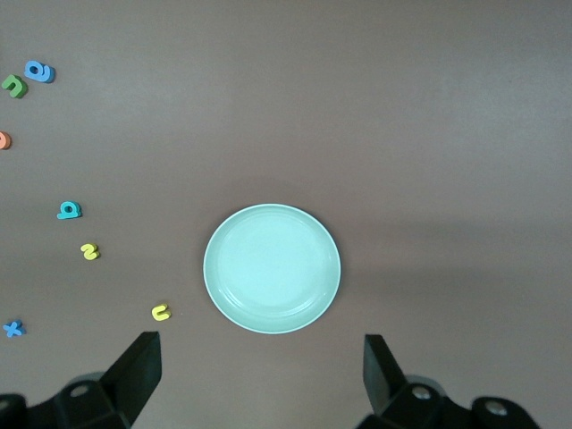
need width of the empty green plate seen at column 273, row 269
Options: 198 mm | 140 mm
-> 198 mm
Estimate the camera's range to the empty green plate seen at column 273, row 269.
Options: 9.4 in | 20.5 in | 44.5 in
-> 20.5 in
